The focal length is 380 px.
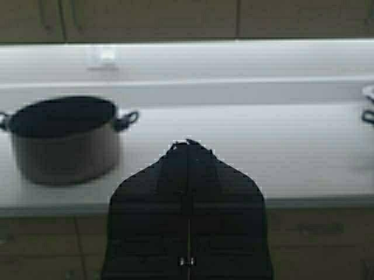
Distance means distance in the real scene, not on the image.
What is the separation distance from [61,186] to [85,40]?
333 millimetres

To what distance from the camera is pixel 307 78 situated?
119.4 centimetres

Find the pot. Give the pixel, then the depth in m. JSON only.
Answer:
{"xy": [64, 142], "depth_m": 0.775}

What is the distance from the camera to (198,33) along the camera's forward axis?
81.9cm

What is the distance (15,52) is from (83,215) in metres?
0.664

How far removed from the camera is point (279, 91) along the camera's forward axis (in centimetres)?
120.0

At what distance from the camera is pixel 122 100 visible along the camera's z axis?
1.219m

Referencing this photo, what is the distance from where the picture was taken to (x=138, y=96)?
1214mm

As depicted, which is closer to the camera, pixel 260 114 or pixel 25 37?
pixel 25 37

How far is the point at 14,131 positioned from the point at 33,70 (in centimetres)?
41.4

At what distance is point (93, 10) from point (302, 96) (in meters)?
0.708

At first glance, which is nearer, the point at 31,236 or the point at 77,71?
the point at 31,236

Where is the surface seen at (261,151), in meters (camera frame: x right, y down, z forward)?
(0.156, 0.053, 1.001)

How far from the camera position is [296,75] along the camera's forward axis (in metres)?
1.182

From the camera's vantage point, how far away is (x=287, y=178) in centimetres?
89.1

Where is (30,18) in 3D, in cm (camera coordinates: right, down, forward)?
(-37.7, -24.8, 81.3)
